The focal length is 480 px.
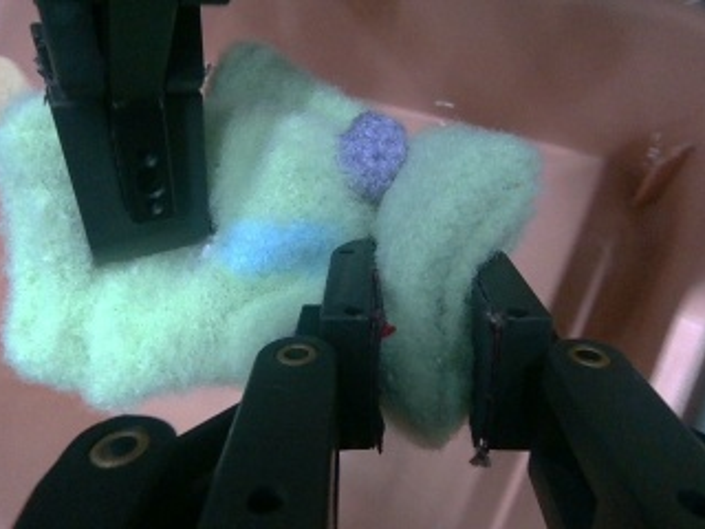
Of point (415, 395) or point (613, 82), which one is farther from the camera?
point (613, 82)

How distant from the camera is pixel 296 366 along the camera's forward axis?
0.220 feet

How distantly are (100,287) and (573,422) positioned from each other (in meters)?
0.083

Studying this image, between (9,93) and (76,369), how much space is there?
175 millimetres

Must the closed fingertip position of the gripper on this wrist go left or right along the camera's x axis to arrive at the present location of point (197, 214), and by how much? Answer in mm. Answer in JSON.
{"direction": "left", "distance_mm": 43}

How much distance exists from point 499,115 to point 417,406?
127 mm

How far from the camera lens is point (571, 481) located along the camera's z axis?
0.064 m

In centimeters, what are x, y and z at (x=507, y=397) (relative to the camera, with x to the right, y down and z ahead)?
(2.5, 2.1, 7.5)

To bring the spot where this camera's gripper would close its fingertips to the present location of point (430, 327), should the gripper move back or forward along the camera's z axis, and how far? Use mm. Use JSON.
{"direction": "back", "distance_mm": 28}

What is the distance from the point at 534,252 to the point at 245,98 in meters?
0.112

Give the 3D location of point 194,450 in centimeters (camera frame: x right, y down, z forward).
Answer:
(-2.1, 2.5, 6.5)

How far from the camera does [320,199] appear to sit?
101mm

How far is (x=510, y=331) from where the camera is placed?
71 millimetres

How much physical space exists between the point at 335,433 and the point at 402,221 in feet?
0.148

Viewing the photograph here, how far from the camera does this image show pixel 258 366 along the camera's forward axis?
2.62 inches

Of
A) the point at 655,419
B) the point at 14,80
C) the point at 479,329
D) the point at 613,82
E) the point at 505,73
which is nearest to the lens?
the point at 655,419

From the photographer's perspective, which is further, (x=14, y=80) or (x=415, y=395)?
(x=14, y=80)

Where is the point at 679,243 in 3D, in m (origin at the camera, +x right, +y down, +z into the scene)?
(0.099, -0.006, 0.140)

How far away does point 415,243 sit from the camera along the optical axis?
88mm

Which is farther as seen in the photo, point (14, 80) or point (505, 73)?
point (14, 80)

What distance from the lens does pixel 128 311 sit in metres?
0.090

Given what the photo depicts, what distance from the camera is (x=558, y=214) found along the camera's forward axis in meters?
0.167

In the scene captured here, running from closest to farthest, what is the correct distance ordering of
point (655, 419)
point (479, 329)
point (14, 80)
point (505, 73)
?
point (655, 419), point (479, 329), point (505, 73), point (14, 80)

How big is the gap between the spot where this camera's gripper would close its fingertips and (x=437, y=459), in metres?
0.080

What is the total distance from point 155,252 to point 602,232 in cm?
14.1

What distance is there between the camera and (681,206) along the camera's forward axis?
13.9 cm

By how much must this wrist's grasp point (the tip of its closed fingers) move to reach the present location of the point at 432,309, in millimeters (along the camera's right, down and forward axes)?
(1, 1, -28)
